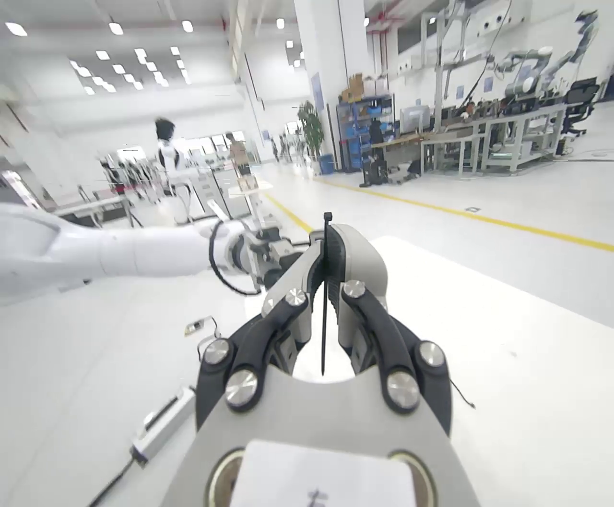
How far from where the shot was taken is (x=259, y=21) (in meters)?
5.072

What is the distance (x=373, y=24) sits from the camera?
5.576 metres

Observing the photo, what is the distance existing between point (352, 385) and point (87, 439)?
174.7 cm

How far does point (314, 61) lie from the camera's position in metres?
3.999

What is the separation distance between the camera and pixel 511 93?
2858 mm

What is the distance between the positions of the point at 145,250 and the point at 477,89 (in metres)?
5.390

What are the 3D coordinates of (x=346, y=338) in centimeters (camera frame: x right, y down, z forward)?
(0.9, 4.3, 9.0)

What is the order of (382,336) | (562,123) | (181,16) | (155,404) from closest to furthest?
(382,336) → (155,404) → (562,123) → (181,16)

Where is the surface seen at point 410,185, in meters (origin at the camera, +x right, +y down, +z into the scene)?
(1.455, -0.882, 3.630)

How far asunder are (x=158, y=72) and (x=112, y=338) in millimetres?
6542

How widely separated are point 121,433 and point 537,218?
10.850 ft

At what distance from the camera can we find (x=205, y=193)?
130.11 inches

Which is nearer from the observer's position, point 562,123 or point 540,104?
point 540,104

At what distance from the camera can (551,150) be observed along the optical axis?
331.5cm

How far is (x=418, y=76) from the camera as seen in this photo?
4917mm

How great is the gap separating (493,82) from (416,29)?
3.205 meters

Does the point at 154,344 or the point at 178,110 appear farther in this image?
the point at 178,110

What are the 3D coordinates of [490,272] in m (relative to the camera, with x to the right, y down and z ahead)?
(1.190, 0.252, 1.534)

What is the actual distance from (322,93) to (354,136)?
997mm

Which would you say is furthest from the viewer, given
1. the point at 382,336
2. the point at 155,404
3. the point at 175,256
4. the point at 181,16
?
the point at 181,16

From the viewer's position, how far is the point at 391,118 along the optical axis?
4286 mm

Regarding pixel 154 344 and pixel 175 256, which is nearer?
pixel 175 256

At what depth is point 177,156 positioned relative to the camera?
243.5cm
